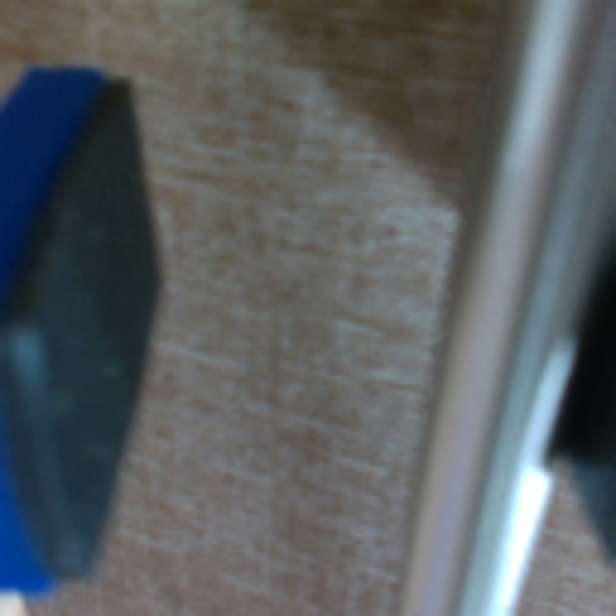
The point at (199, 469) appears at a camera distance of 4.7 inches.
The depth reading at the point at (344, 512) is 4.5 inches.
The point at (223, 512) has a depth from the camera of 4.8 inches.
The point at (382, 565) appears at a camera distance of 4.7 inches.
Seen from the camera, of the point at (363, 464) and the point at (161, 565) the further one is the point at (161, 565).
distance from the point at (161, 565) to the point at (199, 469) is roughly 1.0 inches
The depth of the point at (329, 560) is 4.8 inches.
